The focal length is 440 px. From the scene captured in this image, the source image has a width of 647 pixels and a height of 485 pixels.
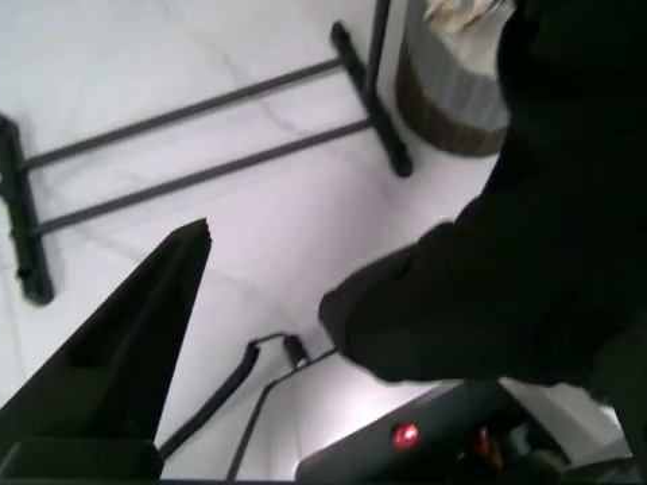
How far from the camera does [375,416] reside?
491mm

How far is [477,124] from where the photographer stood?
76.1cm

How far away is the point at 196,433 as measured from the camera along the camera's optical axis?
0.713m

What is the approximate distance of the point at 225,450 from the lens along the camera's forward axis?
0.709 metres

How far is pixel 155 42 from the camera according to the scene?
39.28 inches

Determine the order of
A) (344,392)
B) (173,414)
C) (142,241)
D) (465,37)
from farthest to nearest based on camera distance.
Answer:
(142,241) → (173,414) → (465,37) → (344,392)

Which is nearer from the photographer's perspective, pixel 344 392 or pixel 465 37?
pixel 344 392

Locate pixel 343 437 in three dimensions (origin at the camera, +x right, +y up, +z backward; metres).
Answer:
(0.023, -0.219, -0.483)

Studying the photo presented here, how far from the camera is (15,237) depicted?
0.780 meters

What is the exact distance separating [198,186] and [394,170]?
0.394m

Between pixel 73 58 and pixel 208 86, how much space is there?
30.5 cm

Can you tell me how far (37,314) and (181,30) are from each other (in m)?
0.682

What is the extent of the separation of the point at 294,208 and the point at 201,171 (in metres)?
0.199

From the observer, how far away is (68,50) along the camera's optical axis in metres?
0.980

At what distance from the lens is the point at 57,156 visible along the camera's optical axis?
87.5 centimetres

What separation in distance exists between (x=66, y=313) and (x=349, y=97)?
0.697 m

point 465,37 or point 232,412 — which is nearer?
point 465,37

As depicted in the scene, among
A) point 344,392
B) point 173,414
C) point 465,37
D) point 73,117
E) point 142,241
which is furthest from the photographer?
point 73,117

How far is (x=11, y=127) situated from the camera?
2.893ft

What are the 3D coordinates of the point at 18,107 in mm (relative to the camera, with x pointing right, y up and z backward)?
(-634, 282, -927)

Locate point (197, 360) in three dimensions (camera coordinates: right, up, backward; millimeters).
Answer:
(-214, -203, -752)

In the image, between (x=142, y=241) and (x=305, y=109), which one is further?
(x=305, y=109)

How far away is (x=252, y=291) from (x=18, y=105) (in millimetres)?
647
